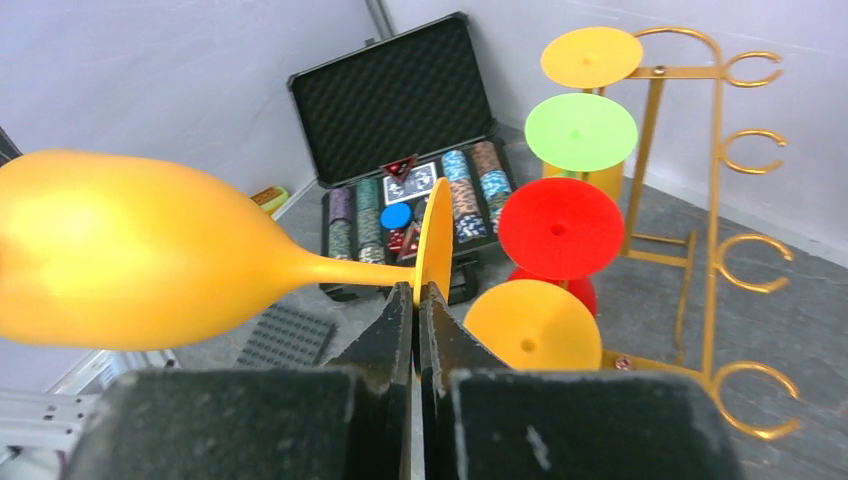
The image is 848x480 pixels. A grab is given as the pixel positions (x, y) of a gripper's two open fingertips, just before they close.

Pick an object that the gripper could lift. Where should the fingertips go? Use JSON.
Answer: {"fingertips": [[760, 418], [773, 451]]}

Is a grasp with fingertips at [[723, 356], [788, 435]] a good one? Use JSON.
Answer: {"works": false, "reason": "blocked"}

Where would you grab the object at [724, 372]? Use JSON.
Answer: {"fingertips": [[727, 349], [754, 388]]}

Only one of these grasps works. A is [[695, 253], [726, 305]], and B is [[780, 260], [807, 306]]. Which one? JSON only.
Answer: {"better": "A", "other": "finger_hits_object"}

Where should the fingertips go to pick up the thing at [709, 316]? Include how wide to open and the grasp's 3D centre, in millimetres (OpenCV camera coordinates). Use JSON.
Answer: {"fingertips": [[688, 265], [745, 269]], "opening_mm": 62, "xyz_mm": [372, 33, 542]}

